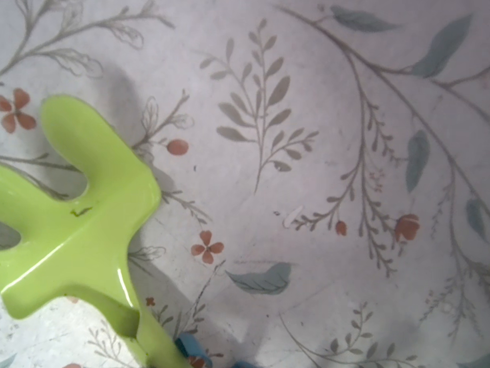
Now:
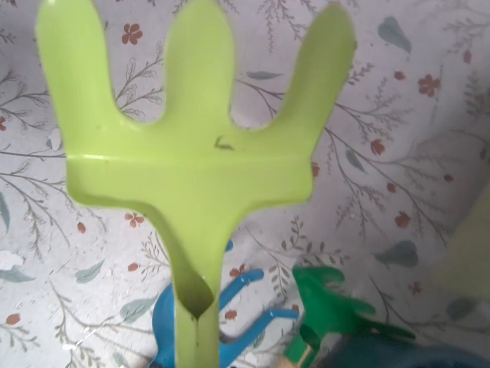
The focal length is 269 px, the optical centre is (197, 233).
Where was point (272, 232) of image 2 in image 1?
[320, 325]
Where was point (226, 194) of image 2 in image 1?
moved
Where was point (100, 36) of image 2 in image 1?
moved
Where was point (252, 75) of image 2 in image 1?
[341, 14]
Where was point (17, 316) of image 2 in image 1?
out of view
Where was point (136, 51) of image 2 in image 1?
out of view
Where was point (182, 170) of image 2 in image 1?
moved
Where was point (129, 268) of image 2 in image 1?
out of view
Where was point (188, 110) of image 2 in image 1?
moved
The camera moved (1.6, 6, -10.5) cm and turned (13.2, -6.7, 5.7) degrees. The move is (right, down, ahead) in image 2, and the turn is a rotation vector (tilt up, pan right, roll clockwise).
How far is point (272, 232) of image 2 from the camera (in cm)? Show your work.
Match in image 1: (320, 325)
Lens distortion: small, but non-square pixels can throw off triangulation
Estimated depth ≈ 20.8 cm
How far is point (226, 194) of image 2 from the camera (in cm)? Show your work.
Match in image 1: it moved, so can't triangulate
Estimated depth ≈ 7.8 cm
